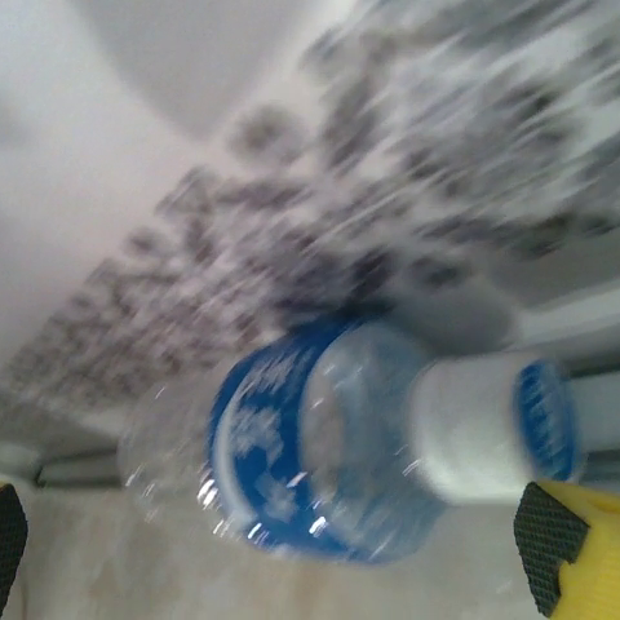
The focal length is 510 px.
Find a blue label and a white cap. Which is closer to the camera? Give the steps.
Blue label: at (261, 481), depth ≈ 12.6 cm
White cap: at (491, 425), depth ≈ 10.3 cm
Depths: 10.3 < 12.6
Closer: white cap
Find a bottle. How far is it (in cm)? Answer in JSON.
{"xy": [289, 444], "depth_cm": 12.0}
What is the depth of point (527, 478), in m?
0.102
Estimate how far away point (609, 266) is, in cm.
11.2
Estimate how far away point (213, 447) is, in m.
0.143
